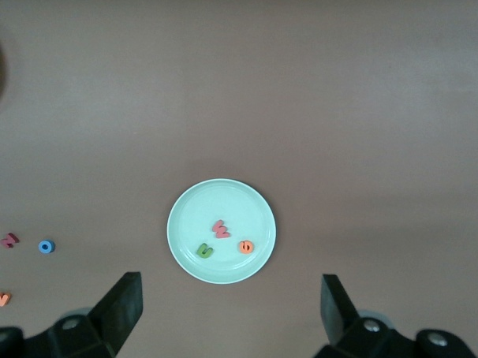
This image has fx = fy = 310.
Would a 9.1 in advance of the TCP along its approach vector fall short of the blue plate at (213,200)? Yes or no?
Yes.

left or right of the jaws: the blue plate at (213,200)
Left!

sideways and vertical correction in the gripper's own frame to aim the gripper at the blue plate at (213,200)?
2.4 in left and 1.7 in down.

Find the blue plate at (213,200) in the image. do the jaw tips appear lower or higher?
Lower.

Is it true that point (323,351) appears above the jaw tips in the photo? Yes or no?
No.

